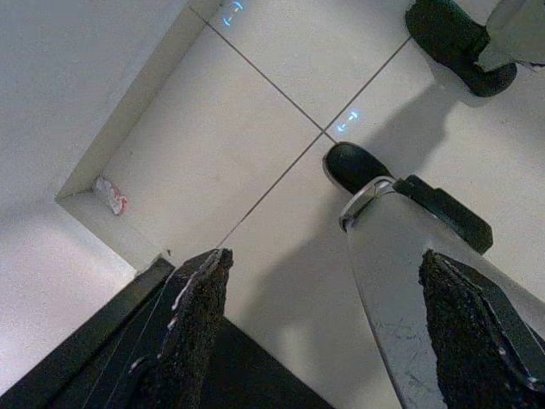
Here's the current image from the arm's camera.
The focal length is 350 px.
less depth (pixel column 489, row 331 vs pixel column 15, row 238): Pixel column 489, row 331
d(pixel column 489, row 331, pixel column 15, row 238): 0.60 meters
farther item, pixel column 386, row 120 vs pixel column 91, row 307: Pixel column 386, row 120
